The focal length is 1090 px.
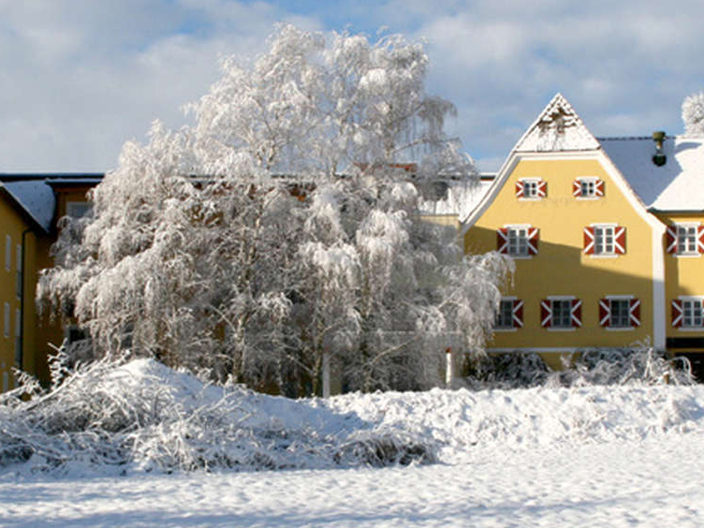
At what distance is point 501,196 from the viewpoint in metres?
34.1

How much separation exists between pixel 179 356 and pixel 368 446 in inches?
350

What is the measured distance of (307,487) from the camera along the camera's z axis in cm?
1320

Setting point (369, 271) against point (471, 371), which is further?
point (471, 371)

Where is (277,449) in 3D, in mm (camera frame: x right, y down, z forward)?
(-1121, 2798, 16284)

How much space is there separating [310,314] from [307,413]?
774cm

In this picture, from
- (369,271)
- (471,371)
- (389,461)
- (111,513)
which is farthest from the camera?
(471,371)

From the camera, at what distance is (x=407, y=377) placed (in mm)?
25540

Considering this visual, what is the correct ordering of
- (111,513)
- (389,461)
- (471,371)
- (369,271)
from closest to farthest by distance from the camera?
(111,513) → (389,461) → (369,271) → (471,371)

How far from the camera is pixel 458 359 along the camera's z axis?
26213mm

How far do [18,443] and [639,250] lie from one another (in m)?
23.1

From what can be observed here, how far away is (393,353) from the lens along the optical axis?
82.3 ft

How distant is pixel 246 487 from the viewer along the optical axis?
13172mm

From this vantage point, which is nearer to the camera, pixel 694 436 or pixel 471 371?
pixel 694 436

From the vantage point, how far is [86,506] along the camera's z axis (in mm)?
11767

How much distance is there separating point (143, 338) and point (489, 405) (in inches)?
357

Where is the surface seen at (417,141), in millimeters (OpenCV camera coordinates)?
(1584, -2977, 26621)

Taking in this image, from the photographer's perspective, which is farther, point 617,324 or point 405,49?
point 617,324

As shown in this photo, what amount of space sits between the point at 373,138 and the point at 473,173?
260 cm

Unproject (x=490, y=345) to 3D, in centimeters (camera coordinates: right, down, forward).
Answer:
(428, 254, 3373)

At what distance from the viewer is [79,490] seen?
43.4 feet

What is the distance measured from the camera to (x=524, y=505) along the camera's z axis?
38.1 ft

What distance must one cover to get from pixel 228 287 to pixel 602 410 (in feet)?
34.2
